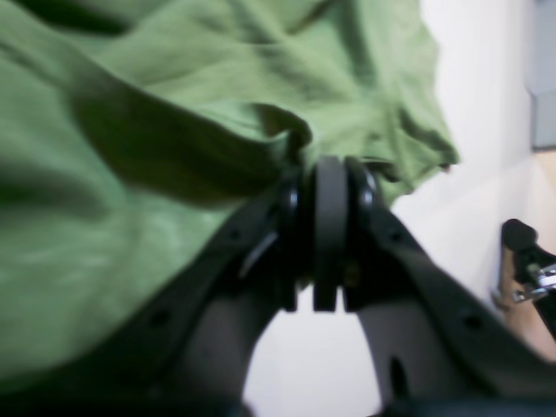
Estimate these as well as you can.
1. pixel <86, 330> further from lens than pixel <205, 54>
True or false?
False.
2. pixel <467, 140> further from lens than pixel <30, 296>
True or false?
True.
3. Let me check the distance from pixel <467, 140> to pixel <116, 193>.
393 mm.
4. distance camera pixel <123, 24>
177 mm.
5. Let me know whether pixel <116, 193> is farther from the camera than 80 mm. True or false?
True.
6. Tell me the distance from the viewpoint to pixel <59, 59>.
157 mm.
